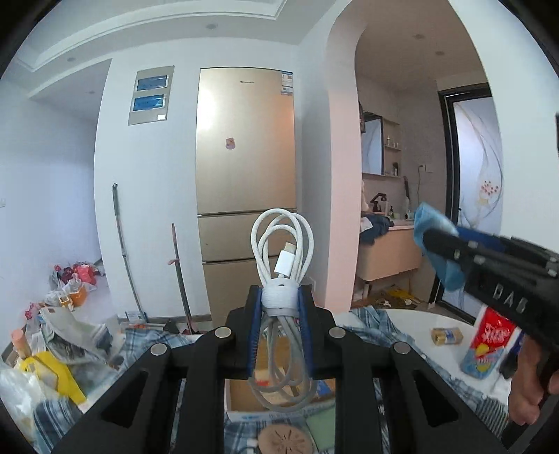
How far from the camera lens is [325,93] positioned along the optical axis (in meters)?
1.161

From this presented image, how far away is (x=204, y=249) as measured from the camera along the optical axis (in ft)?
3.475

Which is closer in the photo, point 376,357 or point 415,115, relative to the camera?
point 376,357

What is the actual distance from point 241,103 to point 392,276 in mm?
2224

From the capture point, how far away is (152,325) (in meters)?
1.488

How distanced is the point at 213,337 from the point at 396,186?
89.77 inches

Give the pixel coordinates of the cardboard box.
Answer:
(240, 397)

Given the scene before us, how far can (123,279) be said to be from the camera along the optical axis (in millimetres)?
1394

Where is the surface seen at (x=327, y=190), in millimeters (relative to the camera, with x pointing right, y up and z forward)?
(307, 287, 1318)

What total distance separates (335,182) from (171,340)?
119.5cm

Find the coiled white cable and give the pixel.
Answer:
(282, 258)

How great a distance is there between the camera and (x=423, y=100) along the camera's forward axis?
1.499 m

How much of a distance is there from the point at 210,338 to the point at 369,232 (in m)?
1.485

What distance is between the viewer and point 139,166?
4.181 ft

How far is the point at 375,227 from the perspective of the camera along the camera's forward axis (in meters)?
1.385

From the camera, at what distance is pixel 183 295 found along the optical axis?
1240 mm

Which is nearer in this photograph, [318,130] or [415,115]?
[318,130]

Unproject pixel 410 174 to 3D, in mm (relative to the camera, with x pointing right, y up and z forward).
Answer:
(1369, 641, 1881)
